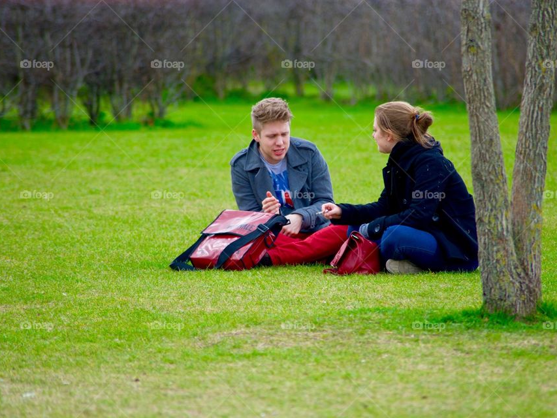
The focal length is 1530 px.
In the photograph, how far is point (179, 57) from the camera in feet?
136

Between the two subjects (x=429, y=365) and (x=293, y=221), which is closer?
(x=429, y=365)

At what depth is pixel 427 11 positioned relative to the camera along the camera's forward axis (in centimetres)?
4536

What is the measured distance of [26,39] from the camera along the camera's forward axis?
35.5 meters

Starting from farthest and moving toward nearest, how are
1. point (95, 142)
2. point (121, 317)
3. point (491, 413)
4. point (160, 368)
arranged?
1. point (95, 142)
2. point (121, 317)
3. point (160, 368)
4. point (491, 413)

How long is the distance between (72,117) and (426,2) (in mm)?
12123

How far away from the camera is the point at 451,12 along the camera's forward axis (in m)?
44.0

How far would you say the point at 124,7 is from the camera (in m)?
37.7

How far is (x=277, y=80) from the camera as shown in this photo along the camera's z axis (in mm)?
61094

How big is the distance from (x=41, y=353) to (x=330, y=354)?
1709mm

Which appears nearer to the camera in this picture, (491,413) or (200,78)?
(491,413)

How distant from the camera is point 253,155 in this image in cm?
1387

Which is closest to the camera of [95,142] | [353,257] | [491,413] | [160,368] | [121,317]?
[491,413]

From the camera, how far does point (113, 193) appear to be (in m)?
22.2

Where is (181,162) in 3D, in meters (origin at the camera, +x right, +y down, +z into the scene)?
(-1.79, -0.86, 28.34)

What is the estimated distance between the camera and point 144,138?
117ft

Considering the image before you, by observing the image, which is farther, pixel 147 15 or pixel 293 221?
pixel 147 15

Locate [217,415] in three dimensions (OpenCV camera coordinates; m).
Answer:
(-0.28, 0.94, 6.97)

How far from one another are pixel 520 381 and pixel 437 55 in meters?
37.9

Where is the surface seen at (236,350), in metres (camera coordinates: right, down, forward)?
(-0.24, 0.80, 8.67)

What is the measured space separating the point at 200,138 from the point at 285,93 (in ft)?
82.7

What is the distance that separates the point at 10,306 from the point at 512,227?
384cm

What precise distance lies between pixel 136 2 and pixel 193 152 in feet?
27.3
